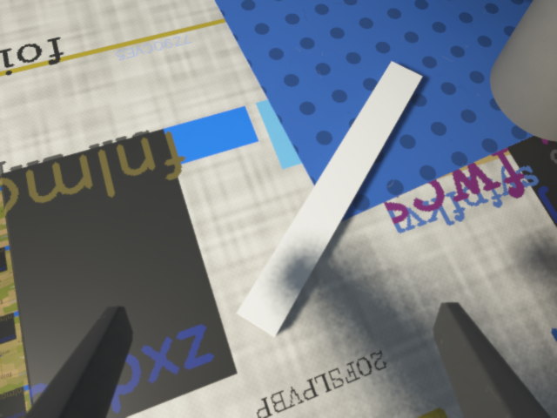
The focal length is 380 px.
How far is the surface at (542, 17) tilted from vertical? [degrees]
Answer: 5 deg.
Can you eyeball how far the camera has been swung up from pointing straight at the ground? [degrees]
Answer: 20 deg.
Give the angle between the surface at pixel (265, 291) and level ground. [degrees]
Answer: 0 deg.
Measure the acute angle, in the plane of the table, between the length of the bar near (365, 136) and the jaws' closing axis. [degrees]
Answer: 59 deg.
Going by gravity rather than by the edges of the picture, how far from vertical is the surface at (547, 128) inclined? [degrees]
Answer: 8 deg.
